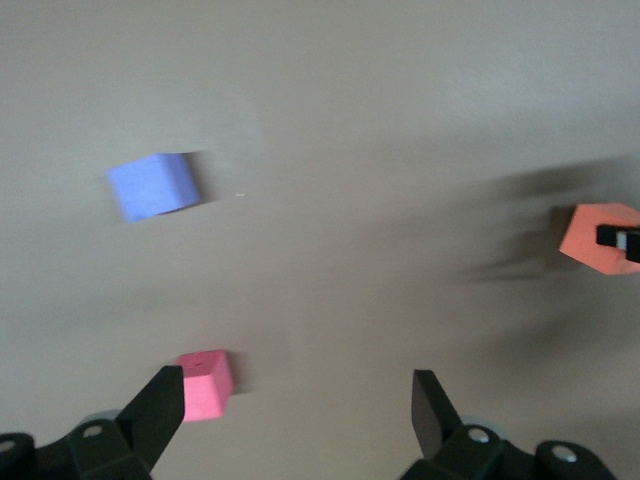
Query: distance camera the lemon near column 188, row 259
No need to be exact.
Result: not in view
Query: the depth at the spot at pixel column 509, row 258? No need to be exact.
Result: 48 centimetres
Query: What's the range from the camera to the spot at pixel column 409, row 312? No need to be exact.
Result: 50 centimetres
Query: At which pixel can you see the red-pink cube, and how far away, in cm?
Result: column 205, row 384, 46 centimetres
